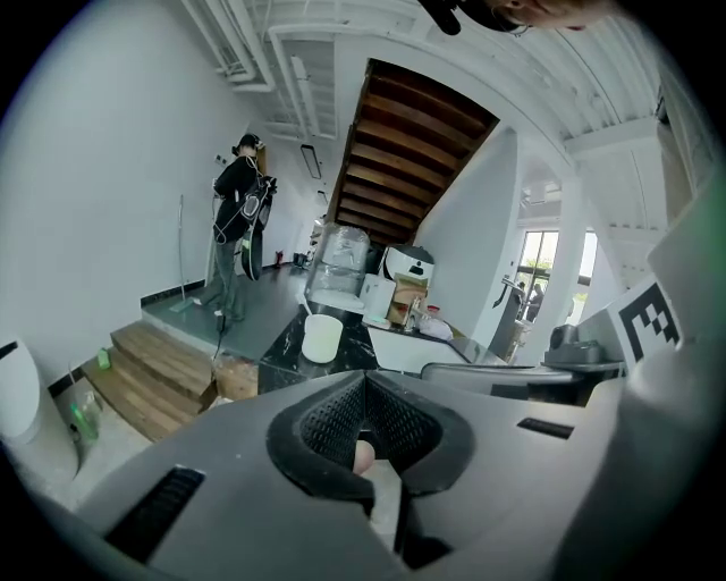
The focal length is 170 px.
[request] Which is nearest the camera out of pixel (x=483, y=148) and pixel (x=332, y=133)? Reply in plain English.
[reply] Comparing pixel (x=483, y=148) and pixel (x=332, y=133), the smaller distance from the camera belongs to pixel (x=483, y=148).
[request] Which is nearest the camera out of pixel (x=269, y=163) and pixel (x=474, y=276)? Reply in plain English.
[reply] Comparing pixel (x=269, y=163) and pixel (x=474, y=276), the smaller distance from the camera belongs to pixel (x=474, y=276).
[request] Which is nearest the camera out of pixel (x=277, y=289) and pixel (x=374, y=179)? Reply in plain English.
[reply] Comparing pixel (x=277, y=289) and pixel (x=374, y=179), the smaller distance from the camera belongs to pixel (x=374, y=179).
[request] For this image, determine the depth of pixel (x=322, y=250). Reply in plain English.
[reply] Relative to the camera, pixel (x=322, y=250) sits at a depth of 1.80 m.
